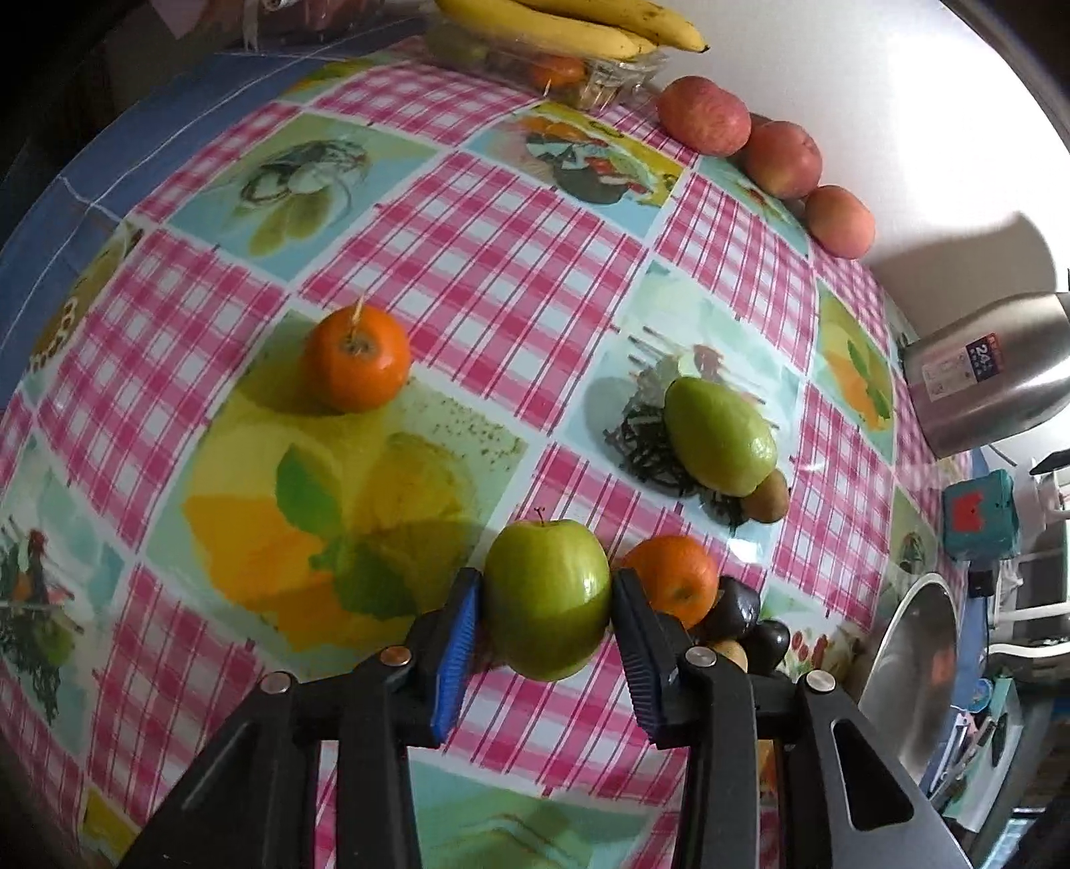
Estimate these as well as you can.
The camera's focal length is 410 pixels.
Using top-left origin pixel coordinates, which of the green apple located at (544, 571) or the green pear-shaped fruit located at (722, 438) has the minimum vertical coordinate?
The green pear-shaped fruit.
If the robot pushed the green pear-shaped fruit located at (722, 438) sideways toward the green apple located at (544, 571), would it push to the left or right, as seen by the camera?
Left.
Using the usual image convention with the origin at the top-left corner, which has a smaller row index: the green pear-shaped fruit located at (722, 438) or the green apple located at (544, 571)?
The green pear-shaped fruit.
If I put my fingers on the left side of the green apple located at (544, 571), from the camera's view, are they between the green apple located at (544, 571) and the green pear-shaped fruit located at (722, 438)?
No.
